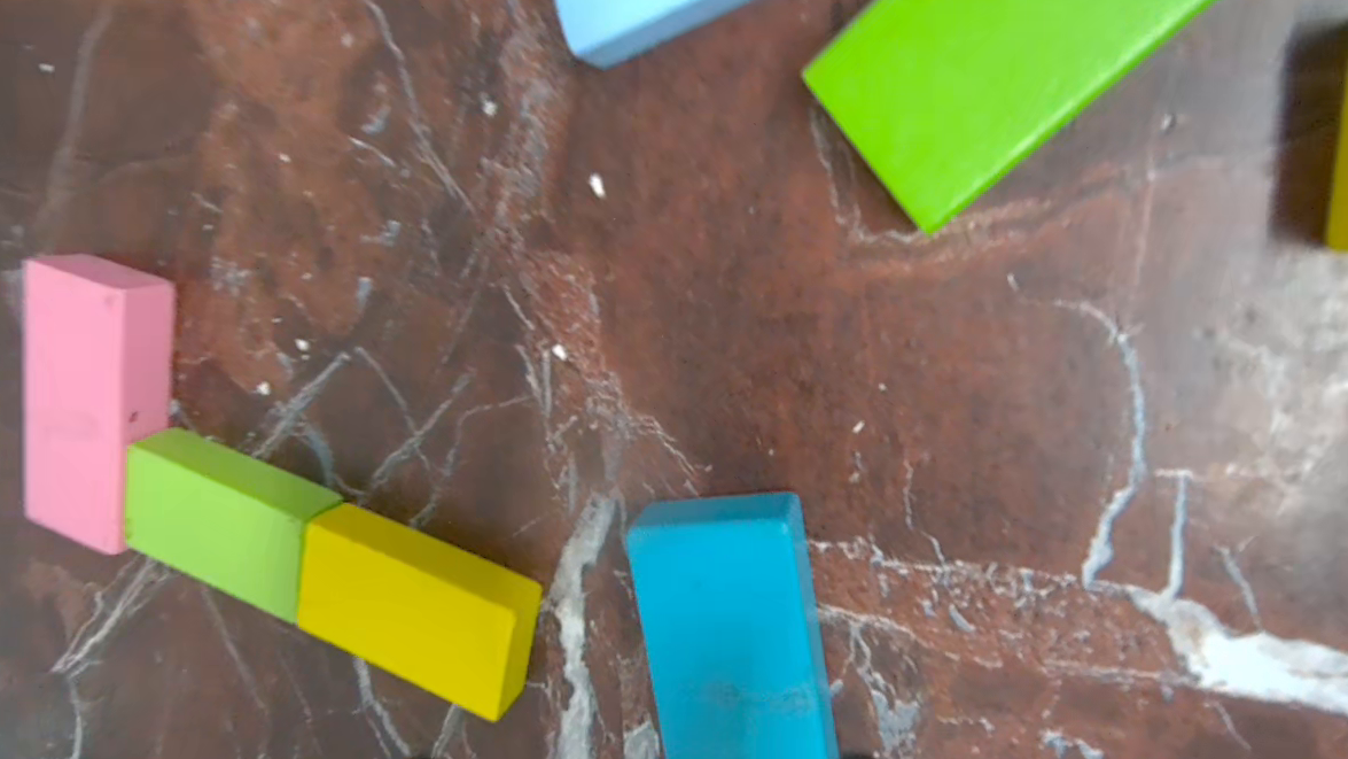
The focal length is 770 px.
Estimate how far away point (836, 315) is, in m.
0.133
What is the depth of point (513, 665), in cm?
15.6
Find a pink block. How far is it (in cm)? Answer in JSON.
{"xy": [94, 307], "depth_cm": 16.8}
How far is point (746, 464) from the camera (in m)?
0.143
